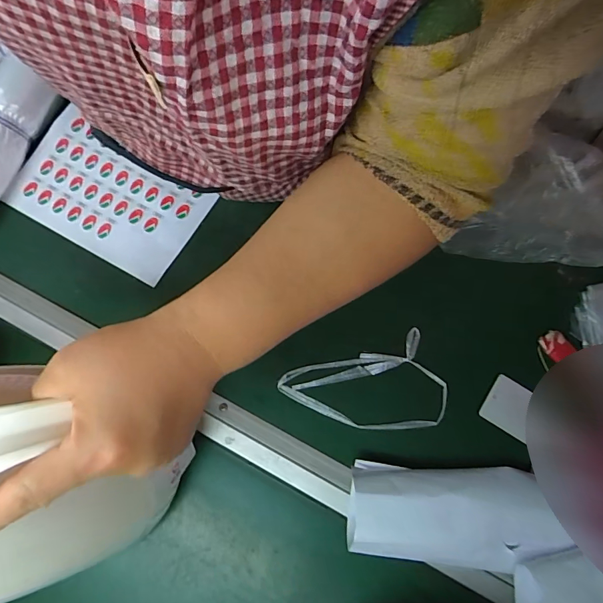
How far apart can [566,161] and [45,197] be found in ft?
1.863

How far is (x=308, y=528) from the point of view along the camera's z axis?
1.247 ft

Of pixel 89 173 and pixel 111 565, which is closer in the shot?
pixel 111 565

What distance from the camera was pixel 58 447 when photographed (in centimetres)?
19.0

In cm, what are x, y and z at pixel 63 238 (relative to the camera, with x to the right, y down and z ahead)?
(-27.9, -7.4, 47.5)

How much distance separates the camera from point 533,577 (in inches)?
12.89

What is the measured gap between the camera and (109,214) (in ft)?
1.586

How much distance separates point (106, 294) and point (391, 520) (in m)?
0.372

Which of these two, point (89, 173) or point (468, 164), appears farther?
point (89, 173)

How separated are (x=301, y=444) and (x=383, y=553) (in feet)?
0.385

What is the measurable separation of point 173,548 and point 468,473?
0.931 feet

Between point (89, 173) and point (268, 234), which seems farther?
point (89, 173)

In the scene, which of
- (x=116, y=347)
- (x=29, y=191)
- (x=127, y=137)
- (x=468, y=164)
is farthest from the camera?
(x=29, y=191)

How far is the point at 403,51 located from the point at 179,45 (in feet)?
0.338

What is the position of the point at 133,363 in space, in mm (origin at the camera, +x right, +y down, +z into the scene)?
(-84, 31, 202)

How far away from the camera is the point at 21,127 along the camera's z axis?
0.484 m

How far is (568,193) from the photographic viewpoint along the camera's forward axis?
374 mm

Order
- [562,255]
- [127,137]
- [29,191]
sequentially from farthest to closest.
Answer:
[29,191]
[562,255]
[127,137]

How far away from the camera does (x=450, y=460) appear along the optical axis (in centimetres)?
39.9

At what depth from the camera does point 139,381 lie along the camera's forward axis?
0.199m

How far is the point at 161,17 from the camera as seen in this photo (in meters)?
0.158

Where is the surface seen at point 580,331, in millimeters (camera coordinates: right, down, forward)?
(302, 33, 440)

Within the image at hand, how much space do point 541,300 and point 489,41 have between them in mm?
357
